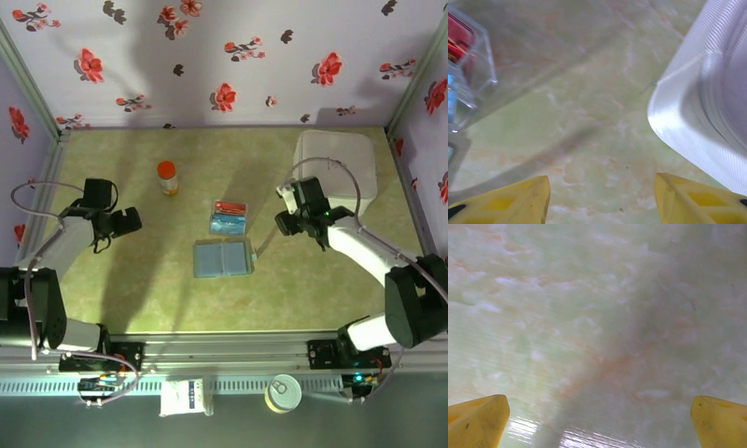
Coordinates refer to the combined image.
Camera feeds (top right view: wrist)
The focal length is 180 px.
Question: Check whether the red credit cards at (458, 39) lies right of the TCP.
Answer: No

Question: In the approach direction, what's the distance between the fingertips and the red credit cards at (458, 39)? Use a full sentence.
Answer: Only counting the approach direction, the red credit cards at (458, 39) is forward of the fingertip plane by 71 millimetres.

